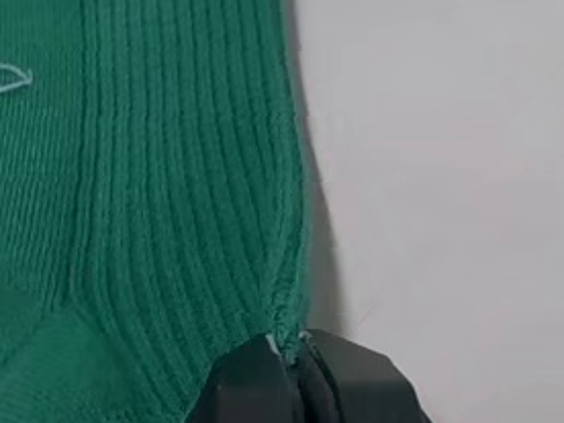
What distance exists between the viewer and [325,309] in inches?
4.57

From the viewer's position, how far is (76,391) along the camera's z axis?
0.347 ft

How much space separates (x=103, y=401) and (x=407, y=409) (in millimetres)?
48

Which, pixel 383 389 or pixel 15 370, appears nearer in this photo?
pixel 383 389

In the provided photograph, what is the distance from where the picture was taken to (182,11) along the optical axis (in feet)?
0.48

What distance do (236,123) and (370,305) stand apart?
0.04 meters

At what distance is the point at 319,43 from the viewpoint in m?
0.14

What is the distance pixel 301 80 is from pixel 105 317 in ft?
0.17

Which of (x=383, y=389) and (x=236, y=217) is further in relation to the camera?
(x=236, y=217)

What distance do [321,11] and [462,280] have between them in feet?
0.19

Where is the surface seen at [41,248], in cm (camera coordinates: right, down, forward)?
(-3.8, 0.6, 12.5)

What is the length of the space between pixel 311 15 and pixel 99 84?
0.131 feet

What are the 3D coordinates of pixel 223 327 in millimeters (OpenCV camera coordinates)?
(-8, 16, 108)

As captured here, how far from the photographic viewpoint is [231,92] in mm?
133

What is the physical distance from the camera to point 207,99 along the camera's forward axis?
0.13 meters

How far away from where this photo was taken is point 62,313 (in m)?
0.12

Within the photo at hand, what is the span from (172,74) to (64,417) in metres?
0.06

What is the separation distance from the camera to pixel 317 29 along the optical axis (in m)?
0.14

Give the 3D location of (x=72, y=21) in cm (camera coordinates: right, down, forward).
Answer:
(-4.0, -3.6, 15.2)

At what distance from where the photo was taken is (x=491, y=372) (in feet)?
0.36
